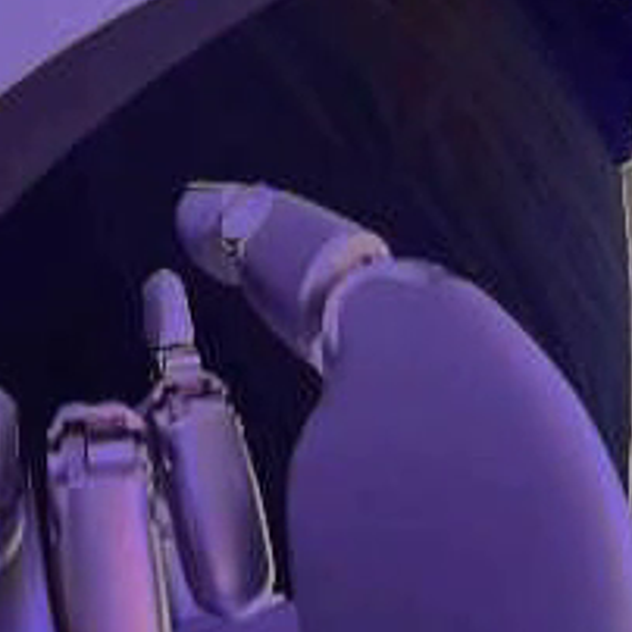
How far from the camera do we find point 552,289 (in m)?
1.353

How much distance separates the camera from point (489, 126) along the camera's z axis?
1404mm

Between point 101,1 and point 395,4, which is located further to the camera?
point 395,4

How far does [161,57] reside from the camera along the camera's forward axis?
34.6cm

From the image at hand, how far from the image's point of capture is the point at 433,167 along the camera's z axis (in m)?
1.161

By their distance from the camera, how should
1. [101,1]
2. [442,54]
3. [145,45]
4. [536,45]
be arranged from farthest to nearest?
[536,45] → [442,54] → [145,45] → [101,1]

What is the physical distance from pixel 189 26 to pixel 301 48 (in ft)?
2.473

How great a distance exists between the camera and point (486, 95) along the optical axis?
146.3cm

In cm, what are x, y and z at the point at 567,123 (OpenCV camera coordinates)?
(126.0, -78.5, 186.0)

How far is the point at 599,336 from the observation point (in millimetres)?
1489

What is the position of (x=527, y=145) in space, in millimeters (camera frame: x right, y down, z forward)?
(832, -546, 1528)

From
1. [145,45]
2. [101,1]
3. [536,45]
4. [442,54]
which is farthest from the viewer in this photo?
[536,45]

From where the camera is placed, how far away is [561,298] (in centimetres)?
137.8

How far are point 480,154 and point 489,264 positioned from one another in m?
0.331

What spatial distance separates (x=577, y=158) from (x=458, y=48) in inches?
32.45

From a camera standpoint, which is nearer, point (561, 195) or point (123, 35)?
point (123, 35)

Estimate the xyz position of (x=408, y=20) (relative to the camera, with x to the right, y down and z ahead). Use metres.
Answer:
(0.325, -0.818, 1.332)

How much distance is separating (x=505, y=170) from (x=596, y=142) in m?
1.215

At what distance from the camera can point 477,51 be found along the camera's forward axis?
153.3 centimetres

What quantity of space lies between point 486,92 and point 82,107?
1541 mm

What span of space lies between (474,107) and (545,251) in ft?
1.555

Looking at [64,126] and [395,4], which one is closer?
[64,126]

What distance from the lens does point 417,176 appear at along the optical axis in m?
1.115
